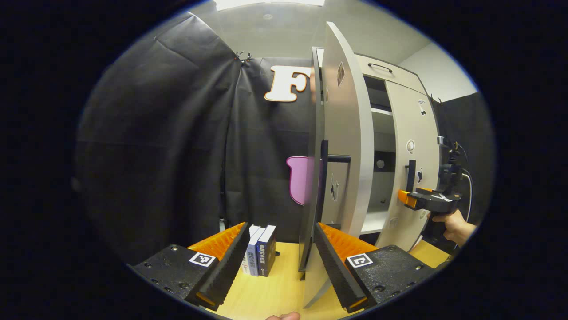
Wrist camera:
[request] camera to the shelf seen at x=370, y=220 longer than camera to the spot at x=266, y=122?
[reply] No.
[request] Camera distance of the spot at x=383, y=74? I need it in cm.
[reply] It's 33 centimeters away.
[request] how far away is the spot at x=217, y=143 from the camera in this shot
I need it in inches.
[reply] Close to 24 inches.
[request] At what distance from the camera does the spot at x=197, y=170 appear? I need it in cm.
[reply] 53 centimeters, roughly.
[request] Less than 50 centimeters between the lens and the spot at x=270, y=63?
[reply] No.
